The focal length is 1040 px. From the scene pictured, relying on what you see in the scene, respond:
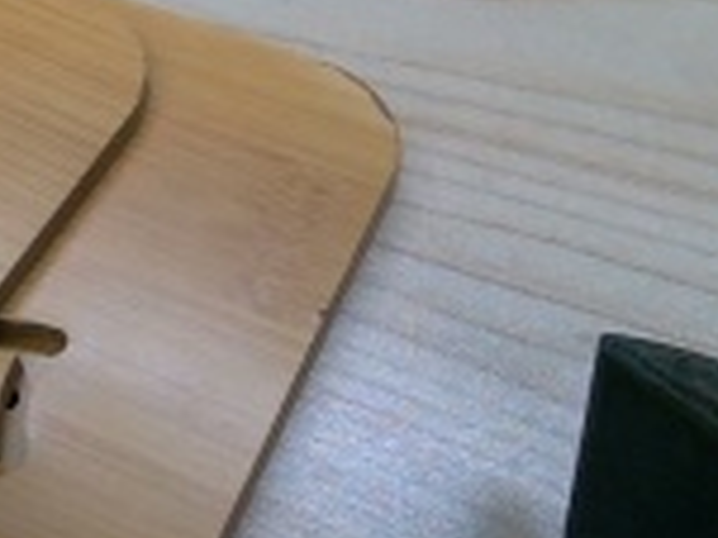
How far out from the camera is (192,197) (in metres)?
0.123

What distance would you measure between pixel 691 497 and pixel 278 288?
5.1cm

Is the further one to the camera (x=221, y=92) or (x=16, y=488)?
(x=221, y=92)

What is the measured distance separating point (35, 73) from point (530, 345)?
69mm

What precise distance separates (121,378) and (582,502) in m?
0.048

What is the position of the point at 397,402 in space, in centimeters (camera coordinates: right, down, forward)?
(0.4, 1.5, 12.1)

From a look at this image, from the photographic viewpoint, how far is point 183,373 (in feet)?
0.367

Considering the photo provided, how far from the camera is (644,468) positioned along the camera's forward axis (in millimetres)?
89

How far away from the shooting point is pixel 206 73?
0.434ft

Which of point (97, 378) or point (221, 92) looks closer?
point (97, 378)

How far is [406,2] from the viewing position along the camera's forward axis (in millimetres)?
151

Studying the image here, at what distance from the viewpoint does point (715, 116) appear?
146 millimetres

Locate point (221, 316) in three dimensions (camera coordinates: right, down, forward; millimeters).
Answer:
(-16, 5, 116)

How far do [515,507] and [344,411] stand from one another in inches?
0.82

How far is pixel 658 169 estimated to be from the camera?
5.55 inches

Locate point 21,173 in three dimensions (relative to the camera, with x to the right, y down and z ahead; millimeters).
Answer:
(-40, -12, 120)

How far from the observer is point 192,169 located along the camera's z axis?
12.5 cm

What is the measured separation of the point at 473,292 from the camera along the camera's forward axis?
0.129 meters

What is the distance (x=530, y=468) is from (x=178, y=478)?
0.128 feet
